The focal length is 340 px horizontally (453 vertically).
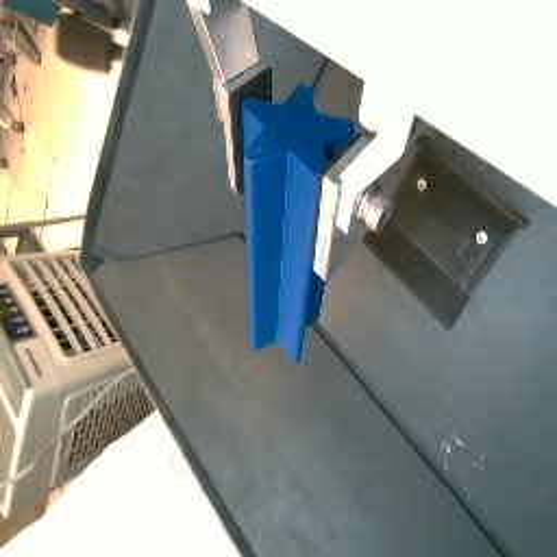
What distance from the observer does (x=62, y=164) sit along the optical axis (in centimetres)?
205.4

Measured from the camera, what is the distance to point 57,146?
2063 millimetres

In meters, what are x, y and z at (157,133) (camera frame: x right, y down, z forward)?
(-0.154, -0.146, 0.456)

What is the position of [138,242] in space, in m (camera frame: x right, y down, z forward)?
(-0.205, -0.041, 0.517)

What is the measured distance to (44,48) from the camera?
2078mm

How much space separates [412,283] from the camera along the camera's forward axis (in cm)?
37.4

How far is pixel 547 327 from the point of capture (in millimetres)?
341

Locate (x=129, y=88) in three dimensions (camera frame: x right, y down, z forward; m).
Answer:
(-0.184, -0.184, 0.434)

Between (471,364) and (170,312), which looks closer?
(471,364)

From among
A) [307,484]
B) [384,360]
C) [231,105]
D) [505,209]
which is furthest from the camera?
[384,360]

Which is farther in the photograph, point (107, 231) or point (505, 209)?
point (107, 231)

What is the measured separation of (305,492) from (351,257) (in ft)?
0.737

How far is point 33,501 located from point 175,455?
29.82 inches

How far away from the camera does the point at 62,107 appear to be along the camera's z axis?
6.584ft

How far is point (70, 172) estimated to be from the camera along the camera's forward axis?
2.007 metres

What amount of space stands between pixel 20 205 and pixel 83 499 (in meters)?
2.691

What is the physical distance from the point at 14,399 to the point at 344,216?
98.8 centimetres

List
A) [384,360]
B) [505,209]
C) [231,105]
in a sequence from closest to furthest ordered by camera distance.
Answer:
[231,105] < [505,209] < [384,360]

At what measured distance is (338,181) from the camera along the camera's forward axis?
0.106 metres

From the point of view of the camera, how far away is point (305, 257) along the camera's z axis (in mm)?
134

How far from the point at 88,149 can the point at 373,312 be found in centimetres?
194.7
